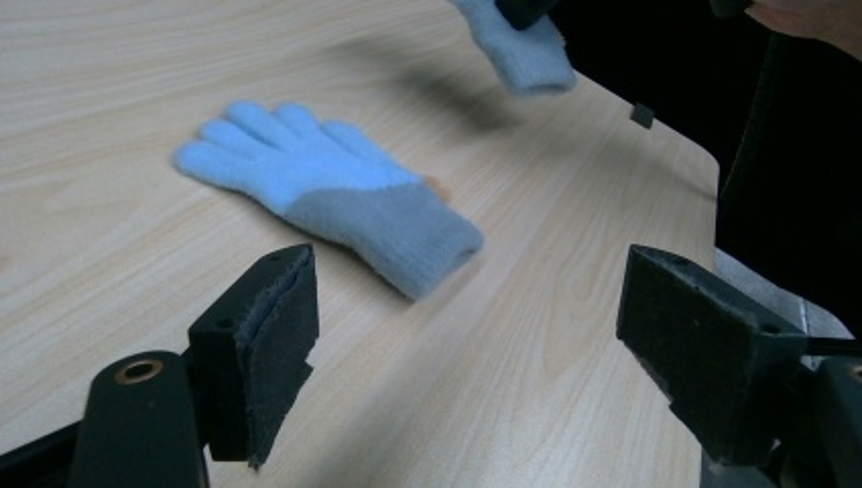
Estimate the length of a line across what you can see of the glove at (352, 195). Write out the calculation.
Physical size ≈ 13.3 cm
Edge pixels: (214, 120), (468, 259)
Size in pixels = sqrt((468 - 214)^2 + (259 - 120)^2) = 290 px
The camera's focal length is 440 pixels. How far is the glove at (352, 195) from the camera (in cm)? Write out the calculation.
Depth = focal length * physical size / size in pixels = 440 * 13.3 / 290 = 20.2 cm
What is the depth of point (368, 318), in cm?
16.9
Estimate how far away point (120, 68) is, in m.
0.21
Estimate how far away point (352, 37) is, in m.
0.32
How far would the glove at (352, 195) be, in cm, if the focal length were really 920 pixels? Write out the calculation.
Depth = focal length * physical size / size in pixels = 920 * 13.3 / 290 = 42.2 cm
